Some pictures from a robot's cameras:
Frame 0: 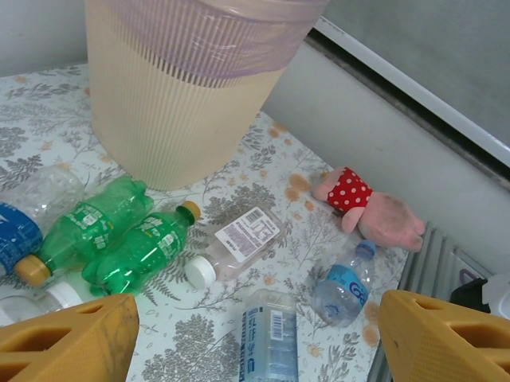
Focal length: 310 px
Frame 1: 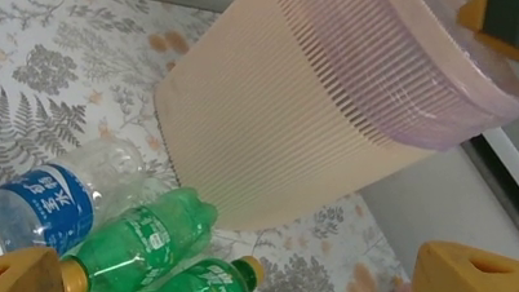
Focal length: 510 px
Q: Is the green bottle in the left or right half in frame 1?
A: Left
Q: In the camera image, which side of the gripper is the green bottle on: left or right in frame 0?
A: Left
